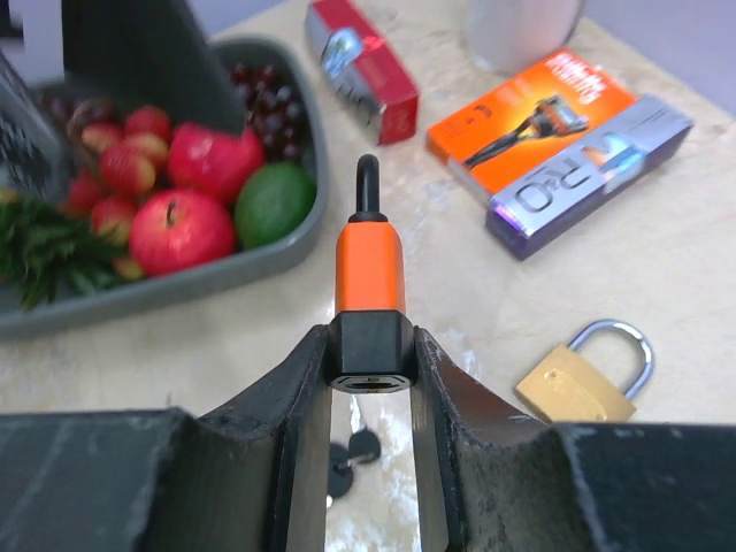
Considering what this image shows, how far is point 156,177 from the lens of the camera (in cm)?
36.2

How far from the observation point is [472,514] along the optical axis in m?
0.060

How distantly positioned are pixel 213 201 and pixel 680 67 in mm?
468

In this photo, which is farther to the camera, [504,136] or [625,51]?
[625,51]

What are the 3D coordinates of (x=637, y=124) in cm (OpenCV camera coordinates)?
(22.2, -13.5, 38.0)

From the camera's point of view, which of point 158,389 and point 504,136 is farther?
point 504,136

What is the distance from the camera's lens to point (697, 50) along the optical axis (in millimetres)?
427

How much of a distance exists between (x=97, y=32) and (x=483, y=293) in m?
0.297

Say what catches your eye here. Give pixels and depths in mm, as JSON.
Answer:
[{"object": "orange padlock", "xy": [369, 267], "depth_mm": 119}, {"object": "razor box", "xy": [529, 109], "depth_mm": 420}, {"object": "grey fruit tray", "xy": [173, 288], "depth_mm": 332}, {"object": "brass padlock", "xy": [581, 374], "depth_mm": 318}]

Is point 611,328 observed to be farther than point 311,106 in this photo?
No

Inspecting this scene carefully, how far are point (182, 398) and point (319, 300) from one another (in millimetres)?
130

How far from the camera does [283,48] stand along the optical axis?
42.0 cm

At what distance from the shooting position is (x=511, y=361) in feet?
1.125

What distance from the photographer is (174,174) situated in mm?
364

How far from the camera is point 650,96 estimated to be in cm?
39.3

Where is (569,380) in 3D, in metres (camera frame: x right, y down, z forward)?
(0.136, 0.068, 0.317)

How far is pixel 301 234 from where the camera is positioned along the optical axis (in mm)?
331

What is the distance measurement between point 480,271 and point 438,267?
0.113ft
